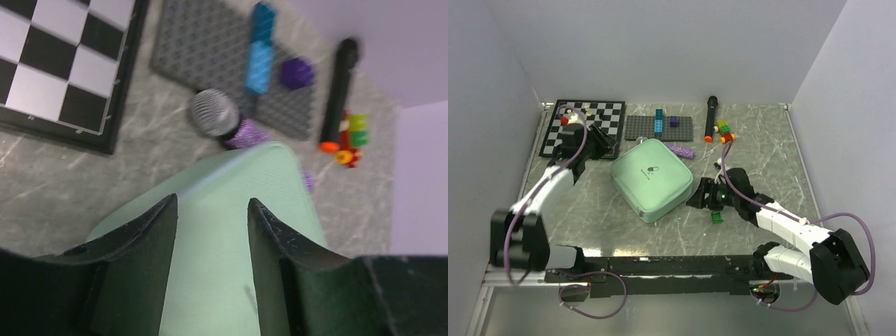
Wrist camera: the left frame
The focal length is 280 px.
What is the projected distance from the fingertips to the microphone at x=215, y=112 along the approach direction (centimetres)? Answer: 16.2 centimetres
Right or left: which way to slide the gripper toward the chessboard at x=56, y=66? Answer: Left
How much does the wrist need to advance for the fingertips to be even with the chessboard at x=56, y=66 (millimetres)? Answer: 129 millimetres
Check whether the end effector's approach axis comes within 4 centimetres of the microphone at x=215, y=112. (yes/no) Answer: No
